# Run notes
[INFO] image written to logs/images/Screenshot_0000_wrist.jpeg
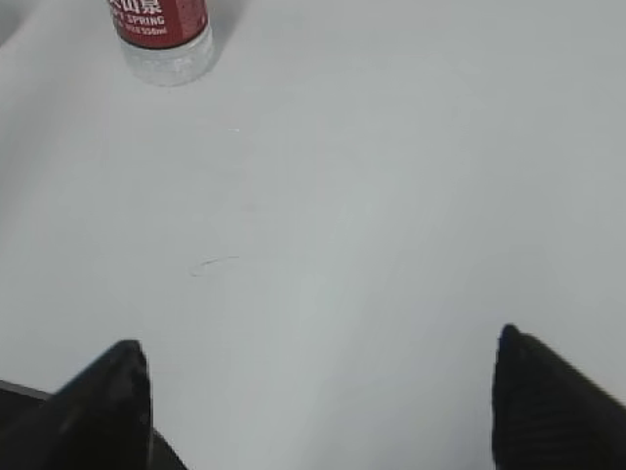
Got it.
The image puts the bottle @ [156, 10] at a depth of 41.9 centimetres.
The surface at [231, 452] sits 32.6 centimetres from the camera.
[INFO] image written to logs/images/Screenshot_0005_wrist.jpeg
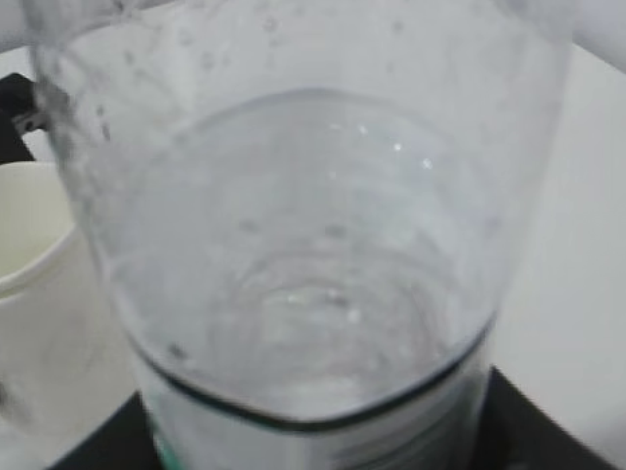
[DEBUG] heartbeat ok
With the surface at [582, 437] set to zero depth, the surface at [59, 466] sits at -17.9 centimetres.
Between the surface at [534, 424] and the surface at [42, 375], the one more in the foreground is the surface at [534, 424].
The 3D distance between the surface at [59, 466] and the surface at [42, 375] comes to 16.2 centimetres.
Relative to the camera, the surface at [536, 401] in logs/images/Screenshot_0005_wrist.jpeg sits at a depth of 27.5 centimetres.
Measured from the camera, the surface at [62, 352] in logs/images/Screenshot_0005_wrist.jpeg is 22.8 centimetres away.
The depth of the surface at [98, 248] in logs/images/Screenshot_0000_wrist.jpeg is 39.6 centimetres.
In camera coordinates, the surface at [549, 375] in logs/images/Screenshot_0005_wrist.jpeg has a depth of 28.3 centimetres.
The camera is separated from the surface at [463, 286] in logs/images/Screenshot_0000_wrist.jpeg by 37.6 centimetres.
